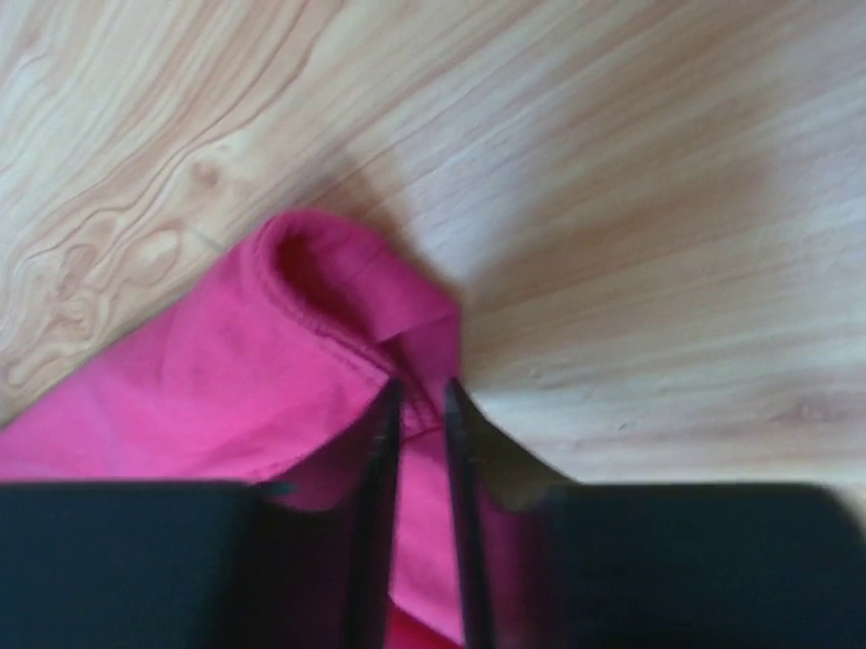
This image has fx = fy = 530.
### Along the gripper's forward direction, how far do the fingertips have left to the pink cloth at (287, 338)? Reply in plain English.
Moving straight along its axis, the tool tip reaches the level of the pink cloth after 1.3 cm.

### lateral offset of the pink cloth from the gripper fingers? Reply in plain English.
The TCP must translate sideways to align with the pink cloth, by 3.9 cm to the left.

